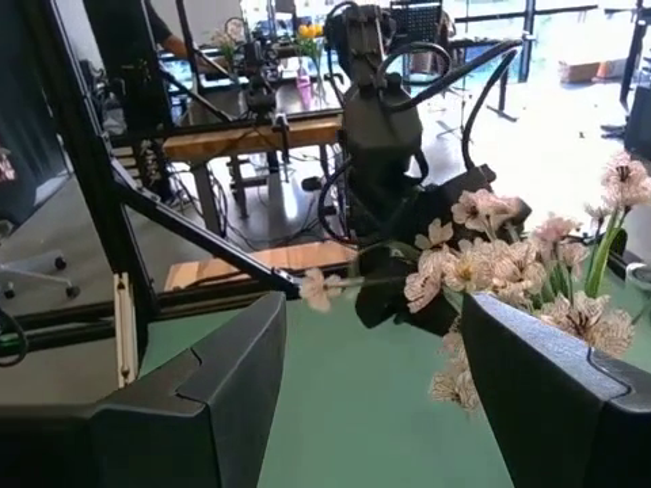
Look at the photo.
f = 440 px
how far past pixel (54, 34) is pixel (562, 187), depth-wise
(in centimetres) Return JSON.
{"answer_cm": 245.4}
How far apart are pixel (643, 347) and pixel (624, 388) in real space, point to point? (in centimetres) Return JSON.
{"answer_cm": 61.1}
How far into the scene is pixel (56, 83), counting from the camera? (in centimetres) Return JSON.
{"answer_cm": 51.2}
